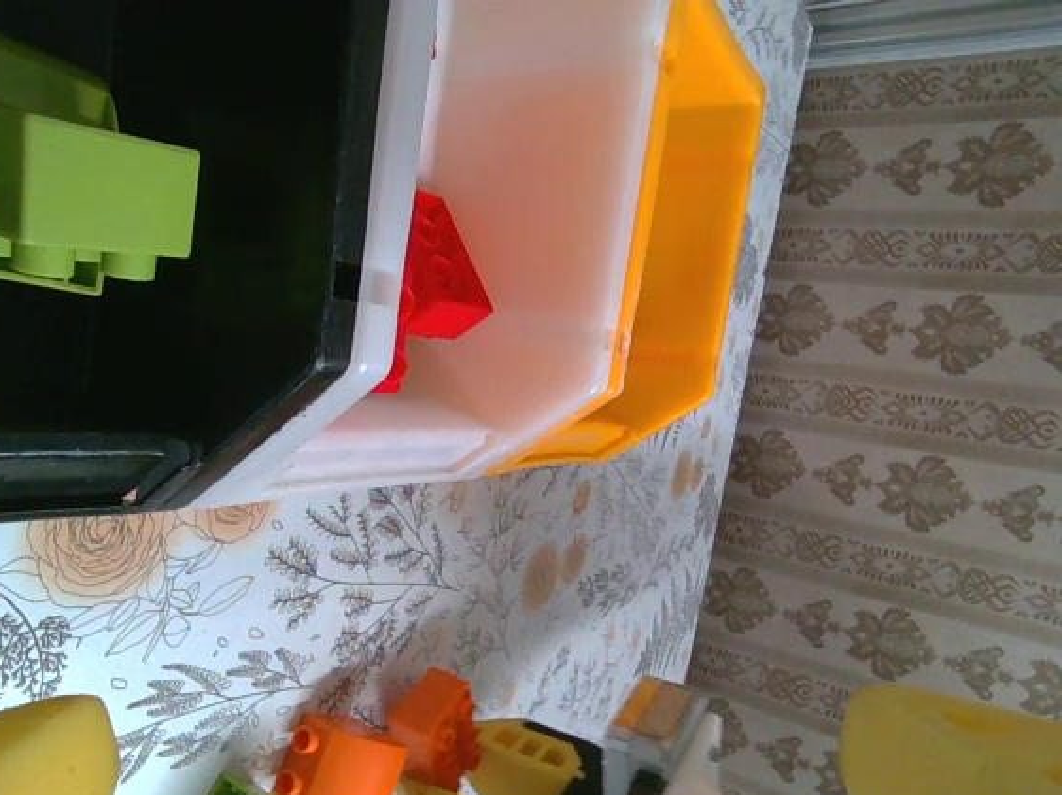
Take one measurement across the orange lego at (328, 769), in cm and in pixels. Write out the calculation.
Real size ≈ 4.1 cm
Endpoints: (288, 755), (393, 793)
Size in the image = √((393 − 288)² + (793 − 755)²) = 112 px
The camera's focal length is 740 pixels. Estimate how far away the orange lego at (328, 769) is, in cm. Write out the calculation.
Distance = focal length × real size ÷ size in the image = 740 × 4.1 ÷ 112 = 27.1 cm
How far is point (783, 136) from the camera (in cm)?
63.2
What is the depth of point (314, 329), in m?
0.137
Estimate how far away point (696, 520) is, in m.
0.634
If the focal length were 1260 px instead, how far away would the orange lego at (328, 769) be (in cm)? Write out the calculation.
Distance = focal length × real size ÷ size in the image = 1260 × 4.1 ÷ 112 = 46.1 cm
